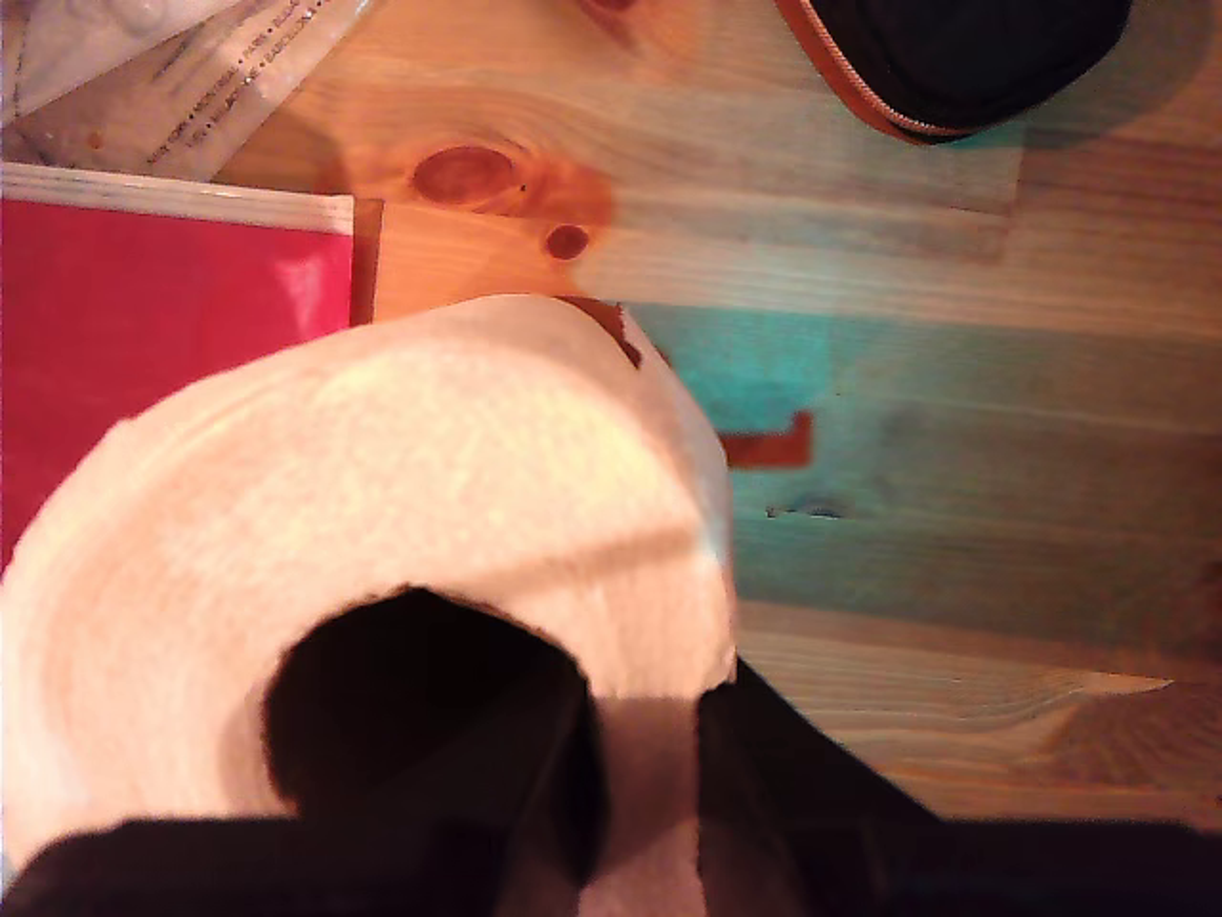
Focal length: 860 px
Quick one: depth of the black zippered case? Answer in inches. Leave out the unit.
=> 10.0
